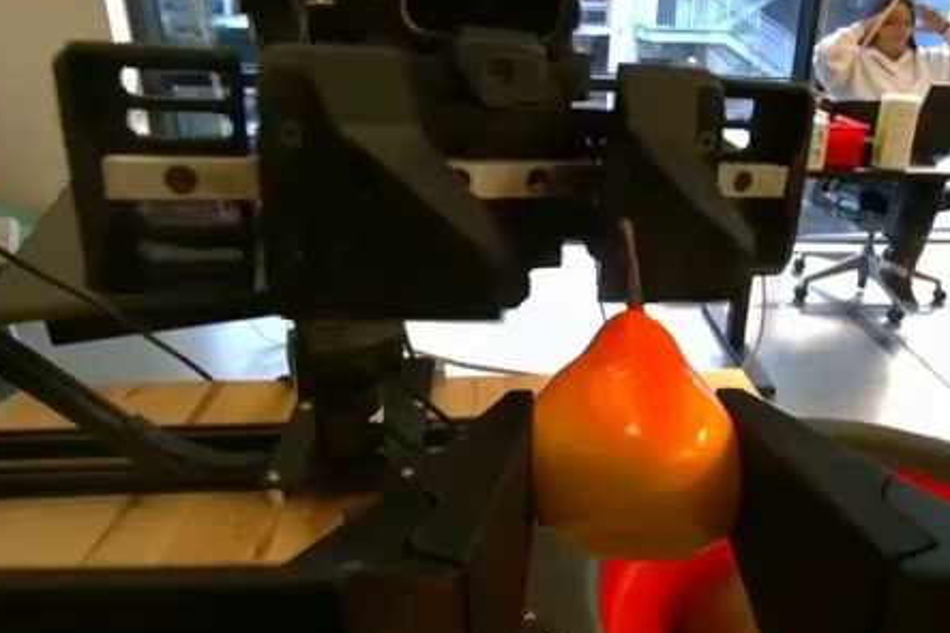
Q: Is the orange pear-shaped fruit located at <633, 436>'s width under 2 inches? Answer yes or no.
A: yes
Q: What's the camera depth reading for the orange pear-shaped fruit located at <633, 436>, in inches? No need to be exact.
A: 3 inches
